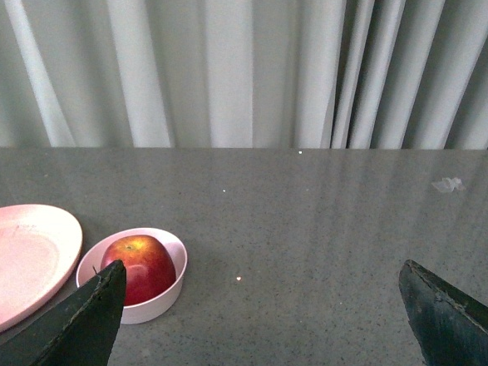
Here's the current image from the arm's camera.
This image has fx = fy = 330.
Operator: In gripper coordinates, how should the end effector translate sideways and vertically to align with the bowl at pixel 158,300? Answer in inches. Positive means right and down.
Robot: [-3.4, 7.5]
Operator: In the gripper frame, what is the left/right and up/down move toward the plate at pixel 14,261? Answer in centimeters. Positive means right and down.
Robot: [-29.9, 22.1]
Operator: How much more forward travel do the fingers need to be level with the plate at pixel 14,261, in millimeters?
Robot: 252
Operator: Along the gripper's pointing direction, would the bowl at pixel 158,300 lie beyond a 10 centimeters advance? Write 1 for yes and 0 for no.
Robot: 1
